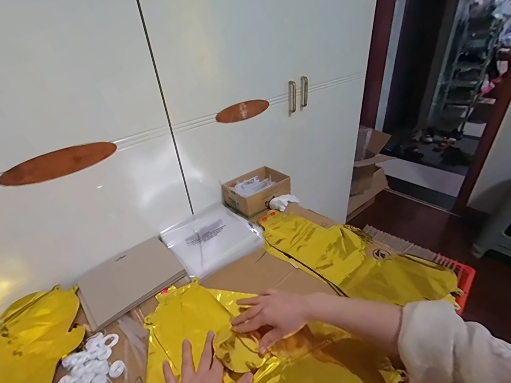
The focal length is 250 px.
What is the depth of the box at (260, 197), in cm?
80.8
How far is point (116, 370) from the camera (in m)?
0.404
